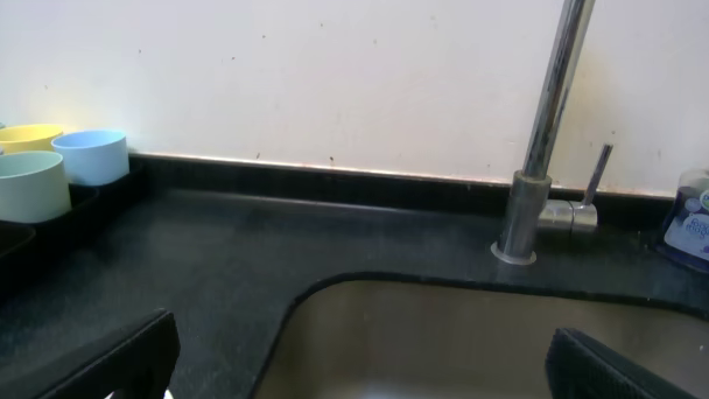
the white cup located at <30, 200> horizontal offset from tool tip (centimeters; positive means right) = -33.0
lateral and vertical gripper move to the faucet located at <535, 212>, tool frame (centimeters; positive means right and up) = (17.0, -11.2)
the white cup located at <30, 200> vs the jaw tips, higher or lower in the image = higher
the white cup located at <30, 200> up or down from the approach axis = down
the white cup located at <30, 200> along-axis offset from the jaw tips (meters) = 0.254
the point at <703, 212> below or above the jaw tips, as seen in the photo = above
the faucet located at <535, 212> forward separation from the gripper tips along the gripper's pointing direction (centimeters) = 26.8
